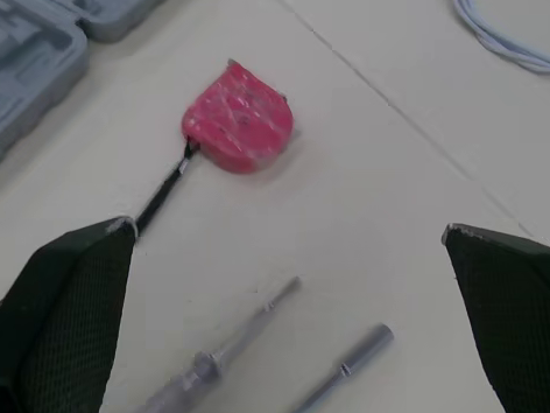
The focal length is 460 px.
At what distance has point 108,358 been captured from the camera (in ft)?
0.278

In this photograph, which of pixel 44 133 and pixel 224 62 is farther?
pixel 224 62

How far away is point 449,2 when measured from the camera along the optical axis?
1.185ft

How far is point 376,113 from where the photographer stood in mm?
302

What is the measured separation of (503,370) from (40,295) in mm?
77

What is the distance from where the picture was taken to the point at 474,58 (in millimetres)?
341

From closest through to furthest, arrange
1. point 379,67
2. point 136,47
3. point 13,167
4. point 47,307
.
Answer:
point 47,307 → point 13,167 → point 136,47 → point 379,67

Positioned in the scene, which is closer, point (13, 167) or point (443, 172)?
point (13, 167)

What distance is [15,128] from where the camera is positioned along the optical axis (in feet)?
0.764

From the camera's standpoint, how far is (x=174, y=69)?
0.279 metres

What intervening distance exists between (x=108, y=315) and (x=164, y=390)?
14.0cm

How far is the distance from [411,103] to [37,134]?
0.766 ft

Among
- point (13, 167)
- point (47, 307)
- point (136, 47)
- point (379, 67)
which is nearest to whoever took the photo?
point (47, 307)

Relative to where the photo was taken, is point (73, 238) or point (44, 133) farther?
point (44, 133)

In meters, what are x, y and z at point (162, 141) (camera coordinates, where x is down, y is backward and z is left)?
(-0.037, -0.258, 0.064)

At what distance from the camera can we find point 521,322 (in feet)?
0.250

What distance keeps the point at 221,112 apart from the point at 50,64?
9.9cm

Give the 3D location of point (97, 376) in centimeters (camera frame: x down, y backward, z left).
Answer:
(2.9, -7.8, 3.1)

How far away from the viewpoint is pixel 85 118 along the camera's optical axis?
25.2 centimetres

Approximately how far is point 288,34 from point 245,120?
8.9 cm

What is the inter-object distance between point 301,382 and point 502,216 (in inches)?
6.57

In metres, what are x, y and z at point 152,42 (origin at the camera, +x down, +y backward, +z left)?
(-0.103, -0.283, 0.078)

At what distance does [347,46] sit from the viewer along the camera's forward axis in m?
0.319
